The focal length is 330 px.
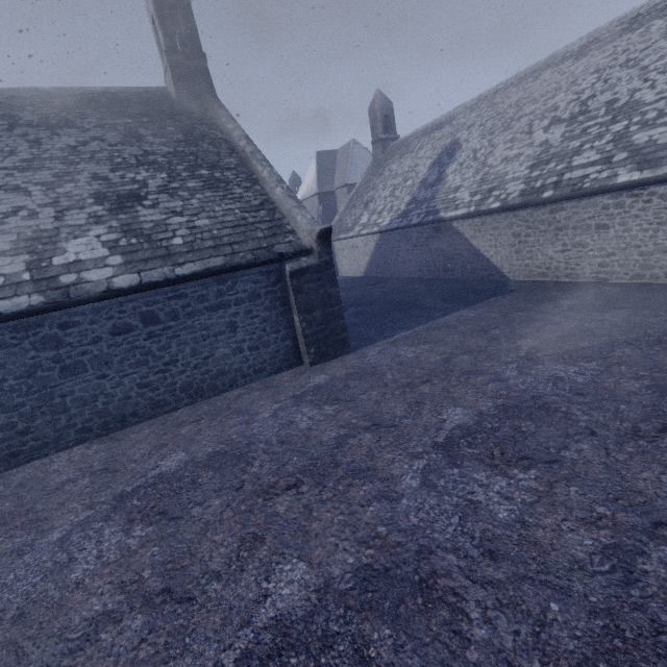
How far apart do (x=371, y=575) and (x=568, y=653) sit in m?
1.49

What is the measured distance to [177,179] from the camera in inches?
348

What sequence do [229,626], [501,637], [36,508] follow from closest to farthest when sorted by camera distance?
[501,637], [229,626], [36,508]

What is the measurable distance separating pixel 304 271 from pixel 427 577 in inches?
252

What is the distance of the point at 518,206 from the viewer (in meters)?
12.3

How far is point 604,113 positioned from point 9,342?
17.7 metres

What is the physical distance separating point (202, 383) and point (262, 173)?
5.99m

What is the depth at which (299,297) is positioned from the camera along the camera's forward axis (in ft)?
26.5

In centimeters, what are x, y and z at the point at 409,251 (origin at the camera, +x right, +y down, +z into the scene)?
(421, -456, 1858)

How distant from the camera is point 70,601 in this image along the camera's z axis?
3428 mm

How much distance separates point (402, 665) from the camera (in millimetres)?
2410

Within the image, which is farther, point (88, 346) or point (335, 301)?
point (335, 301)

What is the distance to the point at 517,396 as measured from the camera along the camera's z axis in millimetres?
5418

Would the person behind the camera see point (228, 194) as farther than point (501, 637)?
Yes

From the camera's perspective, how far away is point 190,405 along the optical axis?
7.64 metres

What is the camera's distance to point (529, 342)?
7352mm

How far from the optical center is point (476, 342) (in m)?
7.95

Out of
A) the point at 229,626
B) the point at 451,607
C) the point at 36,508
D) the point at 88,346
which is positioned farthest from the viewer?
the point at 88,346

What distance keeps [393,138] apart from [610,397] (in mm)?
27282

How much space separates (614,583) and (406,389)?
3938 mm

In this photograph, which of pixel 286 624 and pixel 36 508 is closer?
pixel 286 624

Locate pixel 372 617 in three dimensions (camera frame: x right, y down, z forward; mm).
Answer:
(322, 2338, 2746)

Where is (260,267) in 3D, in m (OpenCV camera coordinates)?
(-1.75, -1.57, 7.92)
